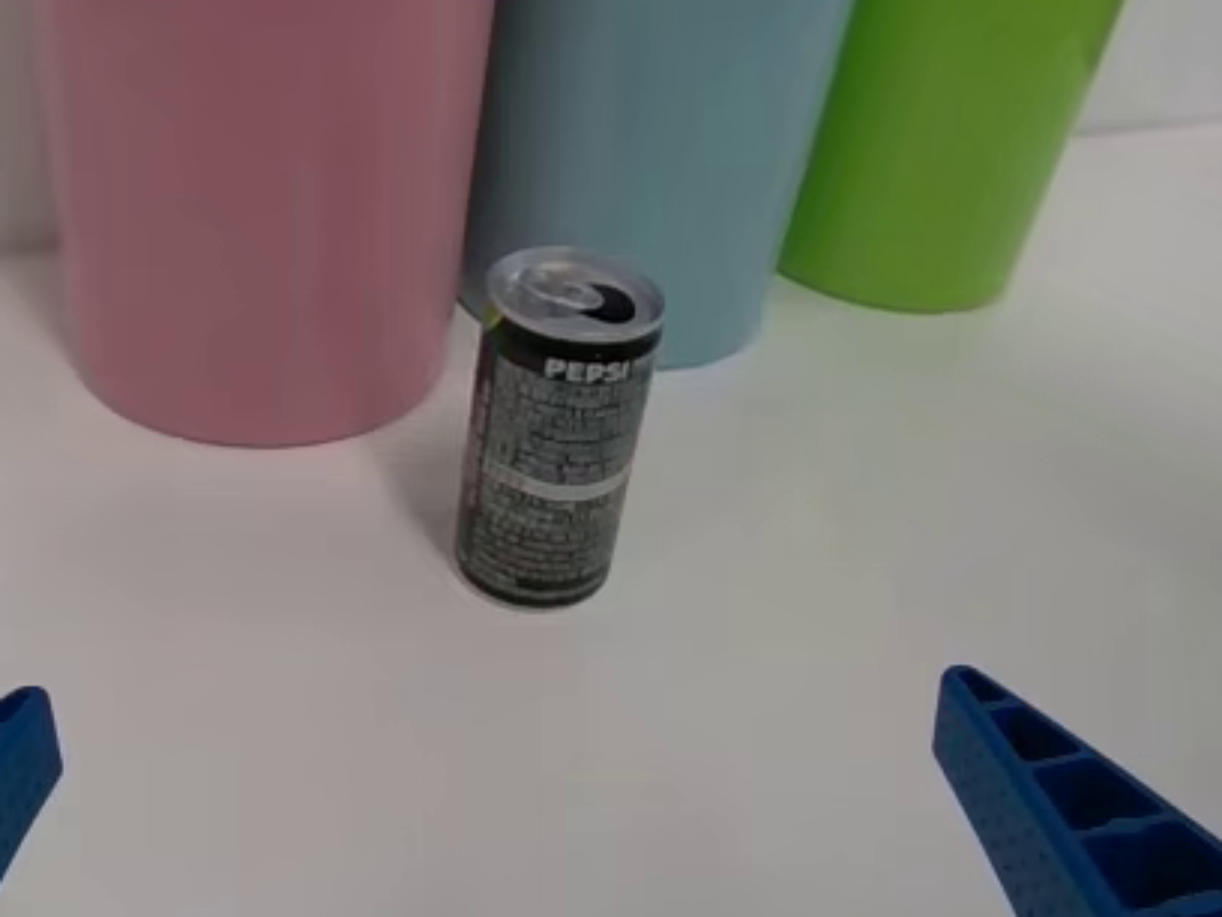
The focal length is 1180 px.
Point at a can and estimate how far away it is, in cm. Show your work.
Position in the image: (564, 427)
Edges: (529, 605), (582, 256)
Span in pixels = sqrt((582 - 529)**2 + (605 - 256)**2) = 353 px
Physical span ~ 11.0 cm
Distance from the camera = focal length * physical span / span in pixels = 1180 * 11.0 / 353 = 36.8 cm
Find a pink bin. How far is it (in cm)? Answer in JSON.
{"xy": [259, 58], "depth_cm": 35.2}
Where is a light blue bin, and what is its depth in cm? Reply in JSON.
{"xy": [660, 34], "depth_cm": 42.5}
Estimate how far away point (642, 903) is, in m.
0.28
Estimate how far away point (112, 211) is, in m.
0.39
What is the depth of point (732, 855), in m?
0.30
